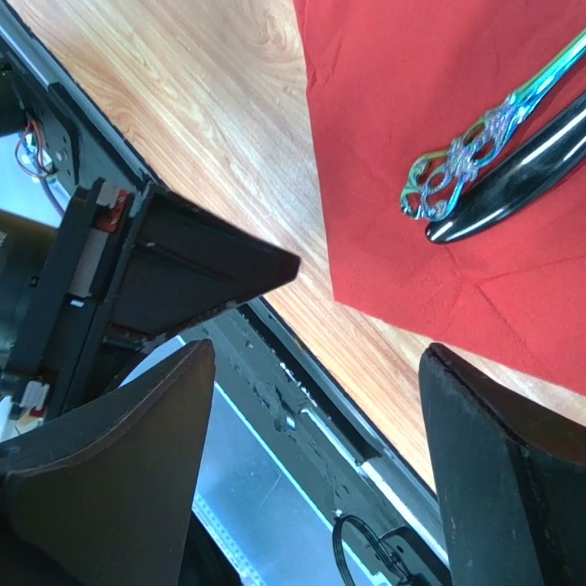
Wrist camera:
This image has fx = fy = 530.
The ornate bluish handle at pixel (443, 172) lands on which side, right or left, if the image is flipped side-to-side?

left

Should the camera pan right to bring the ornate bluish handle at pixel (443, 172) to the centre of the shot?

yes

